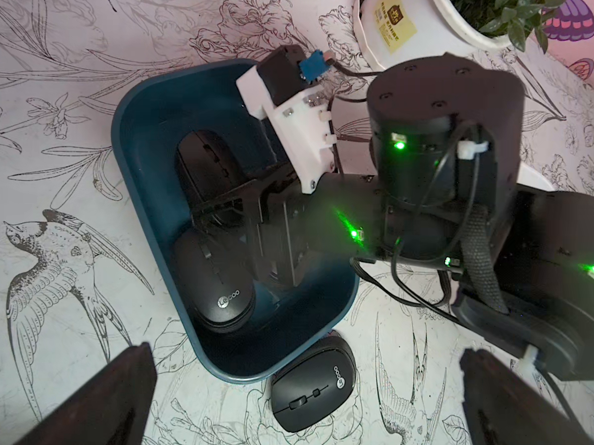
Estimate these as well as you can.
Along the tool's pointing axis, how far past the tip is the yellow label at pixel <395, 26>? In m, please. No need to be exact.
0.37m.
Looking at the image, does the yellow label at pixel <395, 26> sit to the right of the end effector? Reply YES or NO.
YES.
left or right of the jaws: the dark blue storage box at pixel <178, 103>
Left.
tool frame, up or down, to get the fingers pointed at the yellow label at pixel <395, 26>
Up.
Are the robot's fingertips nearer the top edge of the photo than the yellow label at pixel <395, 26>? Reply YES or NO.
NO.
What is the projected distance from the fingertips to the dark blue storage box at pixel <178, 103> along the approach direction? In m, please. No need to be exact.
0.26m.
